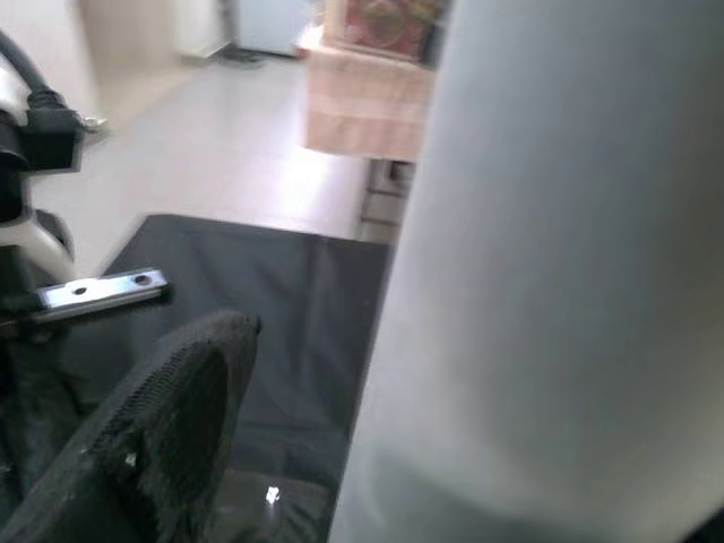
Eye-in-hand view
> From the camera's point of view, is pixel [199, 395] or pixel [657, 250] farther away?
pixel [199, 395]
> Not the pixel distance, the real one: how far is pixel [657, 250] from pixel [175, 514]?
6.8 cm
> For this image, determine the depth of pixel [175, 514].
6.4 cm
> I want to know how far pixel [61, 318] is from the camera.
16.3 cm
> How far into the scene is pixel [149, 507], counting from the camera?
6.0 cm
